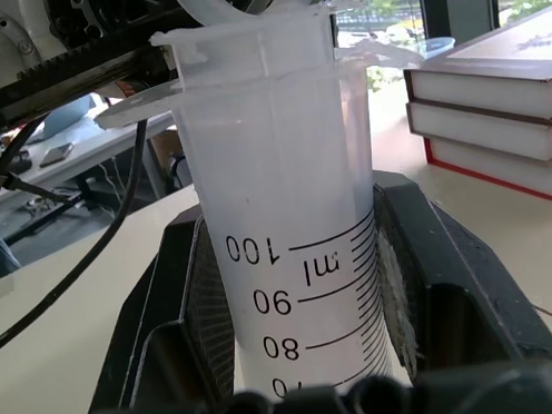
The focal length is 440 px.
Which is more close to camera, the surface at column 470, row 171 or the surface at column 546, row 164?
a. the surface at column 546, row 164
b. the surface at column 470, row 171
a.
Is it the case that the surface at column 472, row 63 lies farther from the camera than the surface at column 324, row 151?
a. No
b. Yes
b.
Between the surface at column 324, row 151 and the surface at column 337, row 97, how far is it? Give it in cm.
0.9 cm
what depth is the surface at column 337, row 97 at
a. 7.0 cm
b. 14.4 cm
a.
